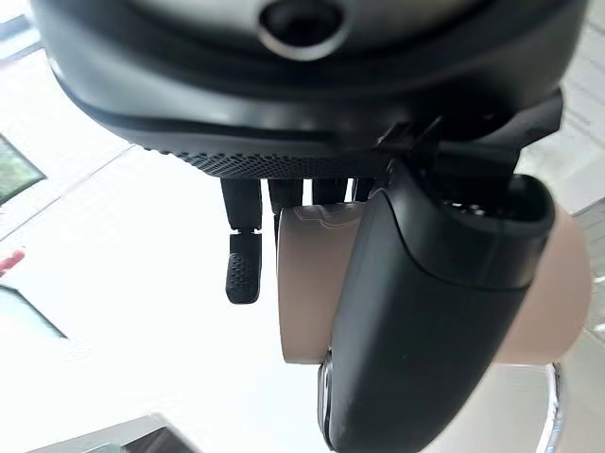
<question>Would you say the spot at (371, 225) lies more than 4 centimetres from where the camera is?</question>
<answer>yes</answer>
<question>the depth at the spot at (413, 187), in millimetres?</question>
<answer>roughly 62 millimetres</answer>
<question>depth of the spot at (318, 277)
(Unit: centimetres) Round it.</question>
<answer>roughly 11 centimetres</answer>
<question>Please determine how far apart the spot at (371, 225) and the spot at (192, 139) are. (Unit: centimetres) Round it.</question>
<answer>roughly 5 centimetres</answer>
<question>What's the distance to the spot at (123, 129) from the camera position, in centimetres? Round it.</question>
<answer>roughly 6 centimetres</answer>
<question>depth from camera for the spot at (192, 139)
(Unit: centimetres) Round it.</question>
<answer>roughly 6 centimetres</answer>
